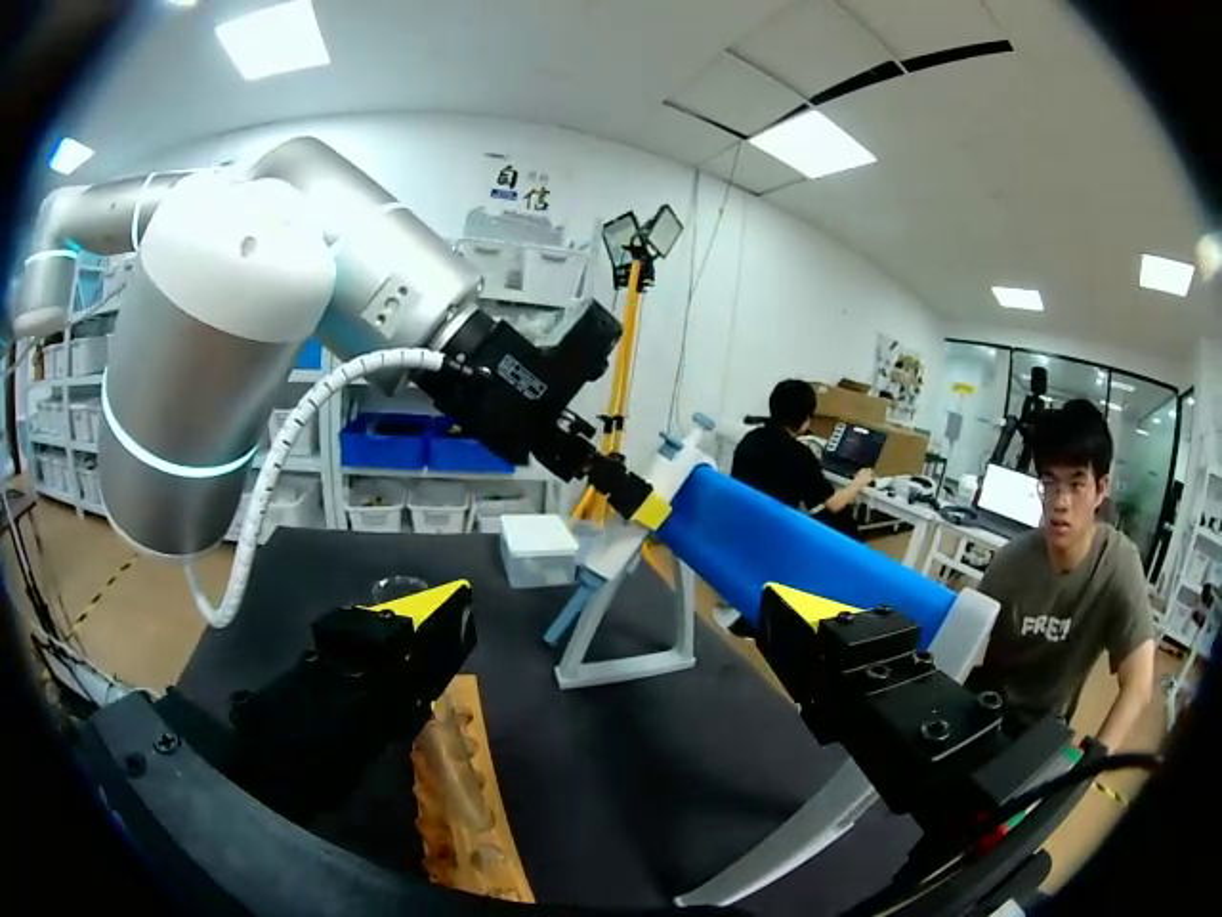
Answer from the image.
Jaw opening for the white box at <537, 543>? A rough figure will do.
~4 inches

